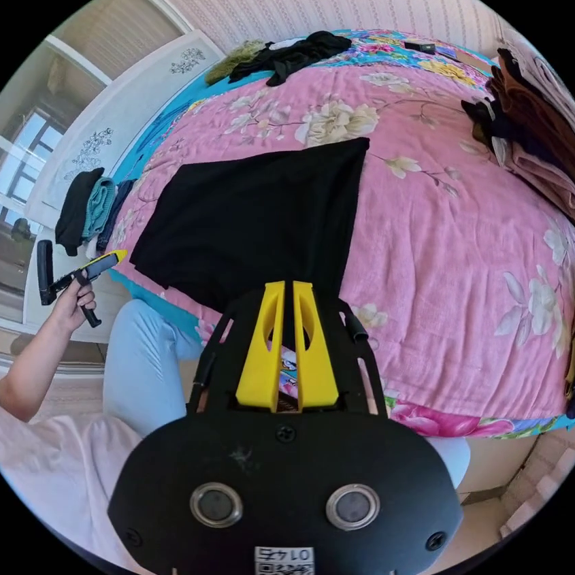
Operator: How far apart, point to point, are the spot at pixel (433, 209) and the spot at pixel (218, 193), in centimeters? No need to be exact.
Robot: 34 centimeters
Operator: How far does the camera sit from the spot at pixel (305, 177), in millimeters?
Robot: 253 millimeters
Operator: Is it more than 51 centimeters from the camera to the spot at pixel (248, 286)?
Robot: no
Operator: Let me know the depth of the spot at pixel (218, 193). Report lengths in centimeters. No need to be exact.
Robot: 31 centimeters
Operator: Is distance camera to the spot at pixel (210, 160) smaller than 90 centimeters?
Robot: yes
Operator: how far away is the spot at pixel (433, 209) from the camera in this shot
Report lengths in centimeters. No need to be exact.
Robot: 18 centimeters
